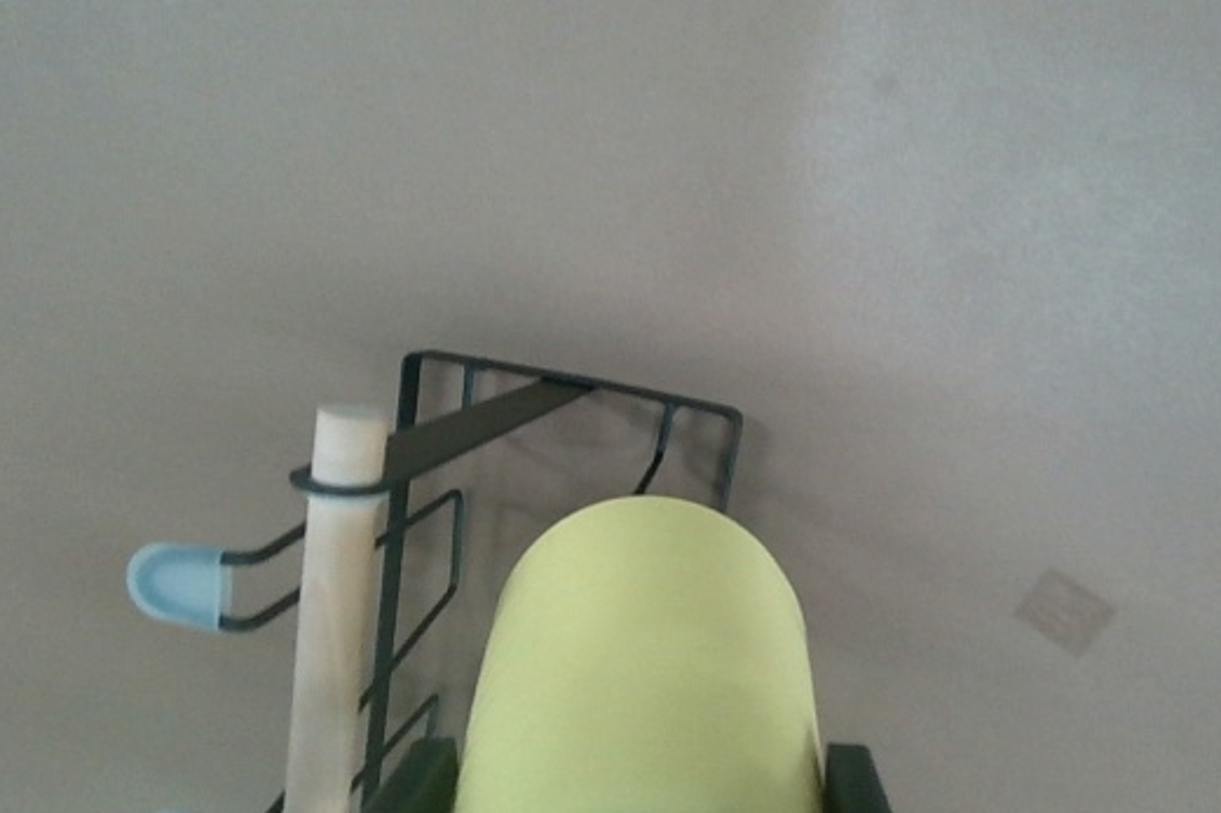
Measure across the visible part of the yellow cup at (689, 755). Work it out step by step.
True span: about 5.4 cm
Edges: (465, 755), (816, 755)
Span in pixels = 816 - 465 = 351 px
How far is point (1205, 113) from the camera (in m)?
0.298
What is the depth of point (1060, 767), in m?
0.349
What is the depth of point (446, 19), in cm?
32.8
